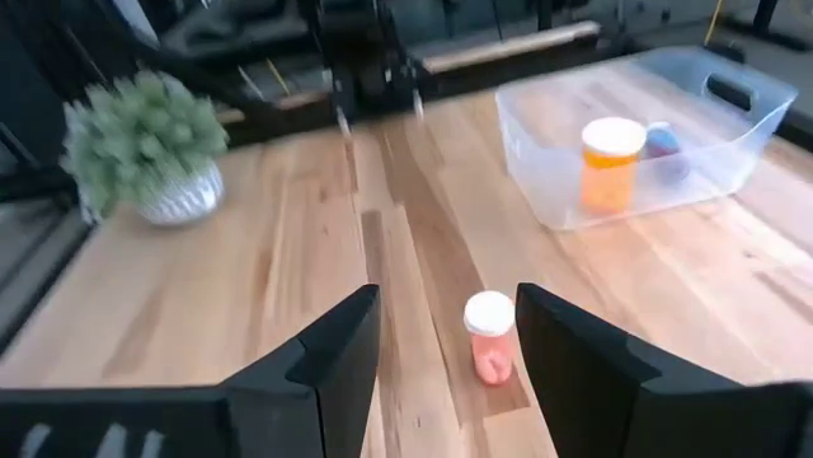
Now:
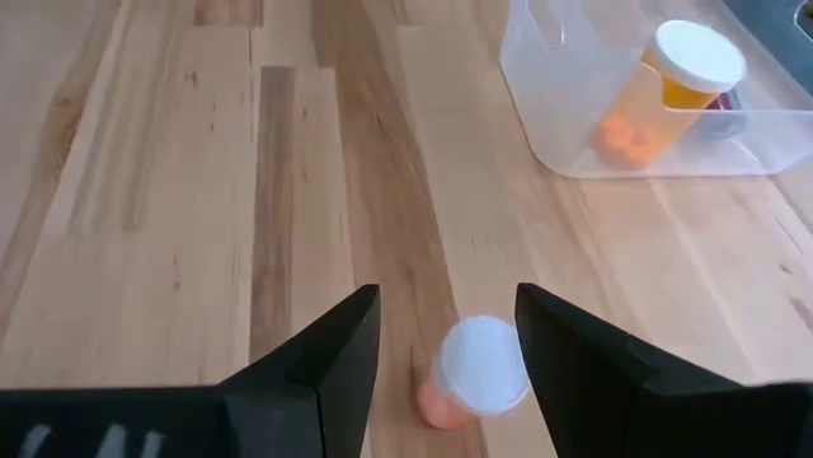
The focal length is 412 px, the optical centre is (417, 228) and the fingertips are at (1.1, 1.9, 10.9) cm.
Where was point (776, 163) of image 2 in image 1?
[732, 184]
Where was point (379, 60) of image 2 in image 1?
[430, 192]
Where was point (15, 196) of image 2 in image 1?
[247, 306]
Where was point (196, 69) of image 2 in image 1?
[325, 225]
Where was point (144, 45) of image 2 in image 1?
[296, 220]
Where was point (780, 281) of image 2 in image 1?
[745, 264]
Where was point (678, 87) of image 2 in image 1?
[603, 157]
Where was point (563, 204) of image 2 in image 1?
[564, 248]
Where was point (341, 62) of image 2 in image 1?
[407, 200]
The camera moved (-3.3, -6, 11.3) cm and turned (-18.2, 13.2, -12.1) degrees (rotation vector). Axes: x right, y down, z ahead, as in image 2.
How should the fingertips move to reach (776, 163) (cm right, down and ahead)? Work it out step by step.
In image 1: (732, 184)
Lens distortion: small
With the camera's turn undone = (732, 184) rotated by (18.2, -13.2, 12.1) degrees = (630, 114)
Disparity in x = 630 − 776 = -146 px
Pixels from centre = 630 − 417 = 213 px
Depth = (focal length × move right − pixels from centre × move ahead) / disparity = (412 × (-3.3) − 213 × 11.3) / (-146) = (-1359.6 − 2406.9) / (-146) = -3766.5 / (-146) = 25.8 cm
Right of the camera ≈ 22.8 cm
Down from the camera ≈ -4.1 cm
Offset = (right, down, depth) − fingertips = (22.8, -4.1, 25.8) − (1.1, 1.9, 10.9) = (21.7, -6.0, 14.9) cm
If I closed now, would that point be between the fingertips? no
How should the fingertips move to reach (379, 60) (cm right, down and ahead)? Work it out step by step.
In image 1: (430, 192)
Lens distortion: small
With the camera's turn undone = (430, 192) rotated by (18.2, -13.2, 12.1) degrees = (354, 43)
Disparity in x = 354 − 379 = -25 px
Pixels from centre = 354 − 417 = -63 px
Depth = (focal length × move right − pixels from centre × move ahead) / disparity = (412 × (-3.3) − (-63) × 11.3) / (-25) = (-1359.6 − (-711.9)) / (-25) = -647.7 / (-25) = 25.9 cm
Right of the camera = (x − centre x) × depth / focal length = (379 − 417) × 25.9 / 412 = -2.4 cm
Down from the camera = (y − centre y) × depth / focal length = (60 − 228) × 25.9 / 412 = -10.6 cm
Offset = (right, down, depth) − fingertips = (-2.4, -10.6, 25.9) − (1.1, 1.9, 10.9) = (-3.5, -12.5, 15.0) cm
If I closed now, would that point be between the fingertips? no
